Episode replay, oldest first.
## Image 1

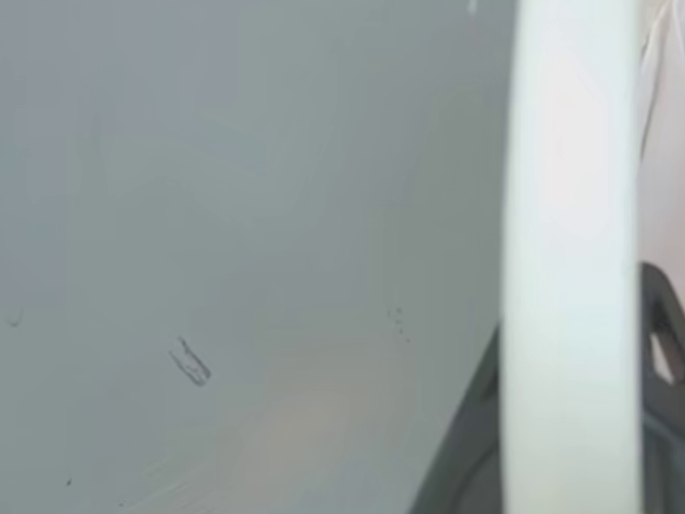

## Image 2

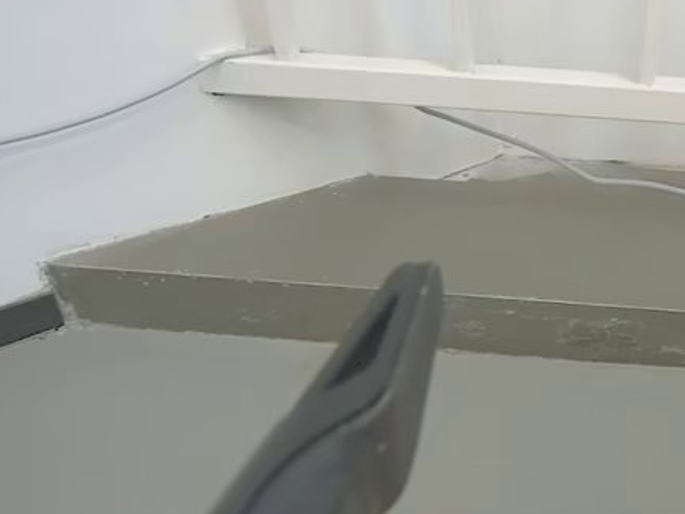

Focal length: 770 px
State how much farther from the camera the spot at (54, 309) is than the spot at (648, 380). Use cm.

By about 20.6 centimetres.

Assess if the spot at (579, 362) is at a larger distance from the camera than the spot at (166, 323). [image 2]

no

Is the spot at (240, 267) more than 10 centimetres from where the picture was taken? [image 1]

yes

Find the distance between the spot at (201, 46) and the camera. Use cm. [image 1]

23.3 centimetres or so.

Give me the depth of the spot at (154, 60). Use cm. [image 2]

It's roughly 86.3 centimetres from the lens.

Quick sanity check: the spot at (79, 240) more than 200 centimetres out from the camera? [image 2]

no

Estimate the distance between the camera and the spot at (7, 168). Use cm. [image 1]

24.1 centimetres, roughly.

